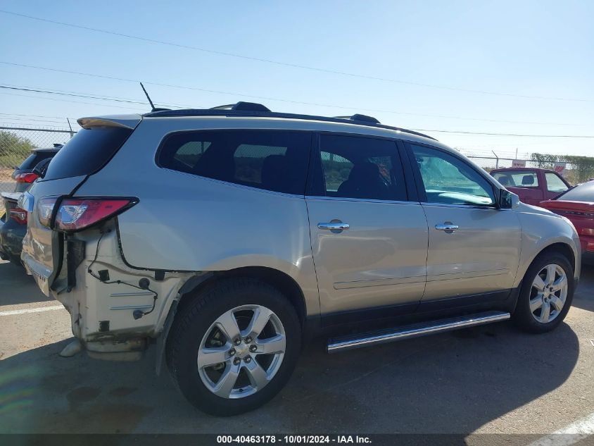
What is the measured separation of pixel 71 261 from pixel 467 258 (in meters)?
2.99

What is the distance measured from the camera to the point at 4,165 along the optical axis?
14.5 meters

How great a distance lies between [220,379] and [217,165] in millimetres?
1350

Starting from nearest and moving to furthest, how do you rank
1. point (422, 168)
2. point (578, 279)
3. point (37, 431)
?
1. point (37, 431)
2. point (422, 168)
3. point (578, 279)

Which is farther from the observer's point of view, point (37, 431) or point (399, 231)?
point (399, 231)

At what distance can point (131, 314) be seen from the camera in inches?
100

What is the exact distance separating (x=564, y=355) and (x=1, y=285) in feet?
20.5

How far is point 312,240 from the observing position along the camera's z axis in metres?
2.97

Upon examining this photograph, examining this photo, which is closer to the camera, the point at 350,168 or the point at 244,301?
the point at 244,301

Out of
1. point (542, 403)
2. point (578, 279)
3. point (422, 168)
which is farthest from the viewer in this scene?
point (578, 279)

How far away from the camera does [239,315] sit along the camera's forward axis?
2.88 m

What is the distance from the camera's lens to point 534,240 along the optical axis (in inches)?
164

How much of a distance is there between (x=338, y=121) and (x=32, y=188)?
230cm

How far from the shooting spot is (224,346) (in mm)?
2799

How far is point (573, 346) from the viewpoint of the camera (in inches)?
164

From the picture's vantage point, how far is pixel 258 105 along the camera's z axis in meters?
3.35

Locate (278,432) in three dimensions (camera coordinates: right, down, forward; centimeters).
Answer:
(-11, 128, 271)

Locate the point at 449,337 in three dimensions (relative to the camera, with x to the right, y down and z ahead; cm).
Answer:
(148, 111, 430)

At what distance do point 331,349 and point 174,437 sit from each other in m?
1.13

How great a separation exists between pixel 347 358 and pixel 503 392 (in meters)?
1.21

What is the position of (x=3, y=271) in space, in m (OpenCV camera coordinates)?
(-4.07, 0.67, 6.16)

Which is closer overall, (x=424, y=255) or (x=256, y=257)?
(x=256, y=257)

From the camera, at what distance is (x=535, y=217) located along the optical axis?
4228 millimetres
